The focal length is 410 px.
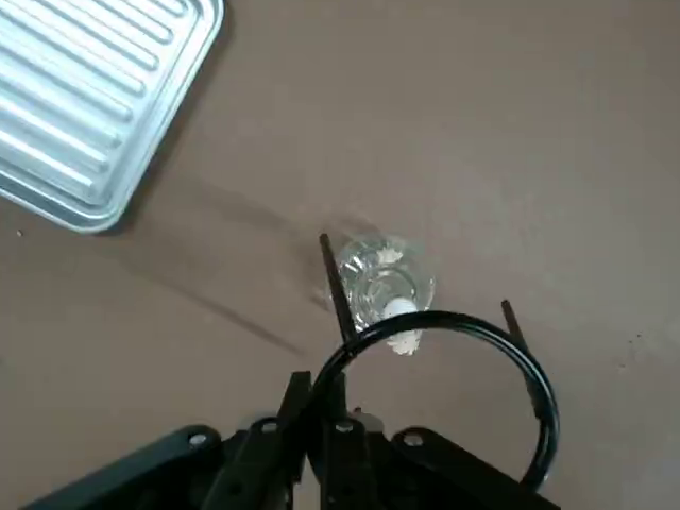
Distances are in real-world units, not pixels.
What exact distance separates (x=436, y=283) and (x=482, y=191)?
0.271 feet

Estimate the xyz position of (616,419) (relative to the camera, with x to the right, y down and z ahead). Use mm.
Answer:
(266, 153, 396)

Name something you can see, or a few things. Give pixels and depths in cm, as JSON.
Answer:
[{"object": "tripod", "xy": [446, 367], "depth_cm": 36.1}, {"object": "lamp", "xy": [385, 286], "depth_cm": 33.5}]

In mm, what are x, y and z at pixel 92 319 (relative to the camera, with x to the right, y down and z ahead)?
(-192, 45, 316)

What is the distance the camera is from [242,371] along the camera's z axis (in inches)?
13.38

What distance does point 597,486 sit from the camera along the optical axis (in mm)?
411

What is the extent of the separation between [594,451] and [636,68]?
0.348 m

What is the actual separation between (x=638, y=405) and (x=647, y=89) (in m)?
0.288

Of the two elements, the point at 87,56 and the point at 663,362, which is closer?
the point at 87,56

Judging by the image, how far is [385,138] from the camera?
1.020 ft

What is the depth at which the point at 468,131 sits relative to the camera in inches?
12.47

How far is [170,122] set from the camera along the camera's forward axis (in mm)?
280

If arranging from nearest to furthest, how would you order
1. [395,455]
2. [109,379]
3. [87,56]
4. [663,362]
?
[395,455]
[87,56]
[109,379]
[663,362]

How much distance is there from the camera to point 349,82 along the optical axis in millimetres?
299

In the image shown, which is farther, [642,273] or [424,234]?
[642,273]

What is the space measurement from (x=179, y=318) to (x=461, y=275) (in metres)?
0.231

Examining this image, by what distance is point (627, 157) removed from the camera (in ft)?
1.104

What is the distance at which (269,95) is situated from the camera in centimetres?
29.4
